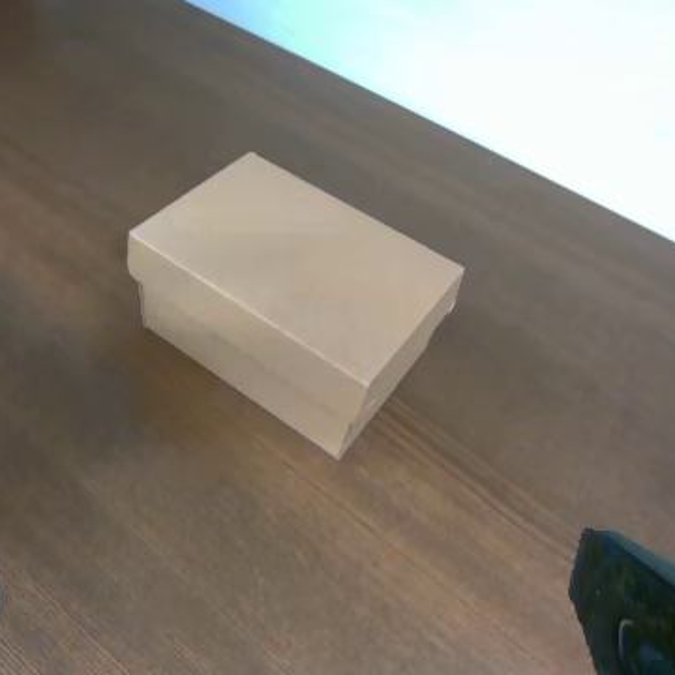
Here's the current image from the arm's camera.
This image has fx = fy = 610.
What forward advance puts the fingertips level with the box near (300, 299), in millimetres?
Roughly 301 millimetres.
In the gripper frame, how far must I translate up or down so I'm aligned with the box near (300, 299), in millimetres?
Down: 73 millimetres.
